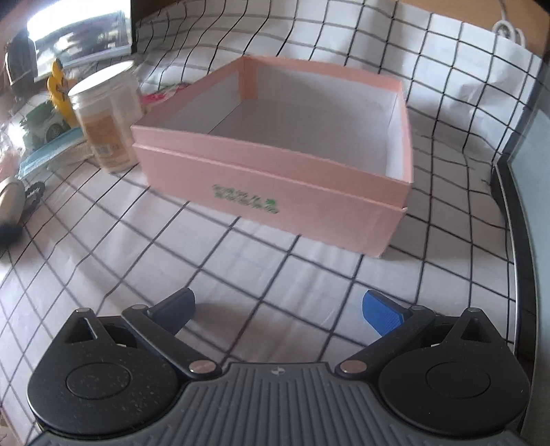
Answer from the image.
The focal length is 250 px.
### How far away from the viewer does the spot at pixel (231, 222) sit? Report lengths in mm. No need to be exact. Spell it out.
One hundred ninety-one millimetres

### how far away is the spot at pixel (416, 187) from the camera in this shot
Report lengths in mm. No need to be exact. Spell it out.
Two hundred sixteen millimetres

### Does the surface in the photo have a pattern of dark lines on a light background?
Yes, the surface has a pattern of dark lines on a light background.

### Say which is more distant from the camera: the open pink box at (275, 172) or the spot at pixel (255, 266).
The spot at pixel (255, 266)

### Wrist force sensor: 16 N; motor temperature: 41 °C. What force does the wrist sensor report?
It reports 16 N.

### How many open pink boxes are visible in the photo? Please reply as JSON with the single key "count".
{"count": 1}

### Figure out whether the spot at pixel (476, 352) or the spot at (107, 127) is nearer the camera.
The spot at pixel (476, 352)

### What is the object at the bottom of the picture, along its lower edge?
It is a black robotic gripper with blue-tipped fingers.

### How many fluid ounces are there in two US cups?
There are 16 US fluid ounces in two US cups.

